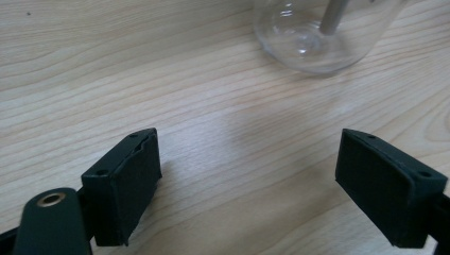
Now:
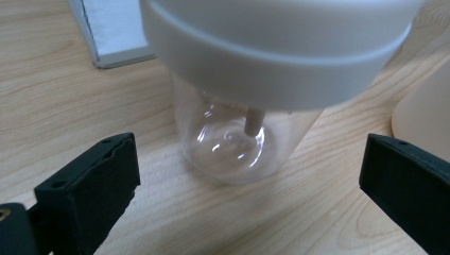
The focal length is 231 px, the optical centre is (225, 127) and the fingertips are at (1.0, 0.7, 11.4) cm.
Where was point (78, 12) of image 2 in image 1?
out of view
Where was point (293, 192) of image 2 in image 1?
[373, 89]
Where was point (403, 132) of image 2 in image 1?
out of view
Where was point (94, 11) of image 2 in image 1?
out of view
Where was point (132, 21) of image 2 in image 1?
out of view
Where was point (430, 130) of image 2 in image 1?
out of view
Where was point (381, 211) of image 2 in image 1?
out of view
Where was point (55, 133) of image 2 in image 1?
[129, 30]
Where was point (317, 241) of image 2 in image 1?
[402, 133]
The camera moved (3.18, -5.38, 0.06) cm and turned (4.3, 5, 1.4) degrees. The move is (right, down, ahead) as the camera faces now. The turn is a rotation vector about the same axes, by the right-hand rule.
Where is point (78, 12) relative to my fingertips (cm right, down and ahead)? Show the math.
Match in image 1: out of view, so can't triangulate
Estimated depth ≈ 20.2 cm
Right of the camera ≈ -13.0 cm
Down from the camera ≈ -10.2 cm
Offset = (right, down, depth) − fingertips = (-13.0, -10.2, 20.2) − (1.0, 0.7, 11.4) = (-14.0, -10.9, 8.8) cm
Between the fingers? no
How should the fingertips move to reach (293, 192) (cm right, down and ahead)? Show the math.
Match in image 1: (373, 89)
Lens distortion: small
Corrected for the turn = (373, 89) rotated by (-4.3, -5, -1.4) degrees = (344, 105)
Shift in y = 105 − 192 = -87 px
Pixels from centre = 105 − 127 = -22 px
Depth = (focal length × move down − pixels from centre × move ahead) ÷ shift = (231 × (-5.38) − (-22) × 0.06) ÷ (-87) = (-1242.78 − (-1.32)) ÷ (-87) = -1241.46 ÷ (-87) = 14.3 cm
Right of the camera = (x − centre x) × depth ÷ focal length = (293 − 225) × 14.3 ÷ 231 = 4.2 cm
Down from the camera = (y − centre y) × depth ÷ focal length = (192 − 127) × 14.3 ÷ 231 = 4.0 cm
Offset = (right, down, depth) − fingertips = (4.2, 4.0, 14.3) − (1.0, 0.7, 11.4) = (3.2, 3.3, 2.9) cm
Between the fingers? no
